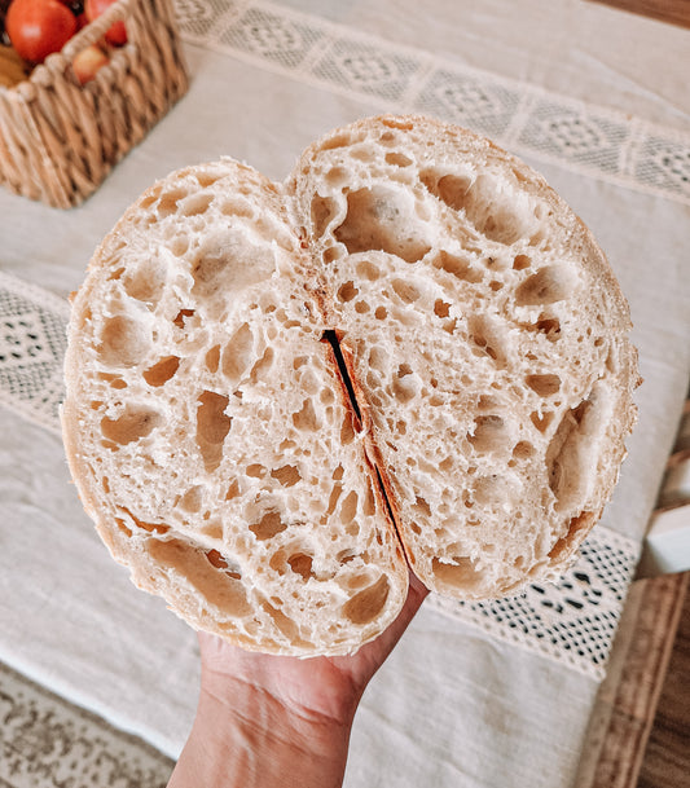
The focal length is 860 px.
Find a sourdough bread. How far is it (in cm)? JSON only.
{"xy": [357, 412], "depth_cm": 32.5}
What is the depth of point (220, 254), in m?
0.32
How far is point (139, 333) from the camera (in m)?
0.32
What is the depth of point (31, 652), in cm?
40.4
